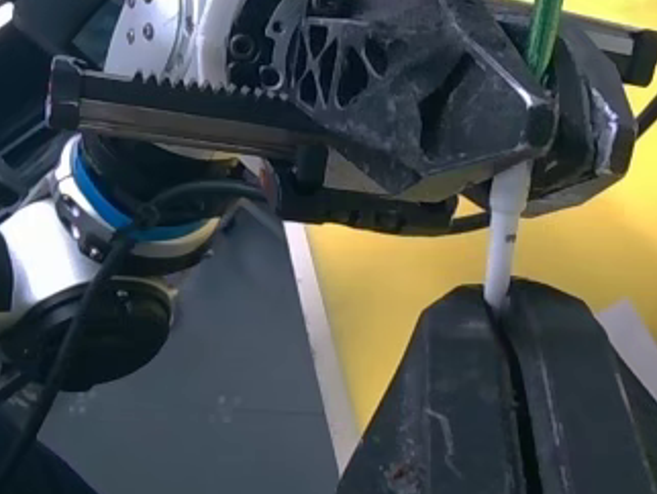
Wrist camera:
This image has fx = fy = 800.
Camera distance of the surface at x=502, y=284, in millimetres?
83 mm

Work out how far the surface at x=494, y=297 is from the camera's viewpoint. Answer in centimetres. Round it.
8 cm

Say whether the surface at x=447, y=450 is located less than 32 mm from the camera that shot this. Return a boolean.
False

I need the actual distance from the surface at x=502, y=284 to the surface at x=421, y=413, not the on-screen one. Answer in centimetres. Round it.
2 cm

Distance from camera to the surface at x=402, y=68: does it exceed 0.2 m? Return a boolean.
False

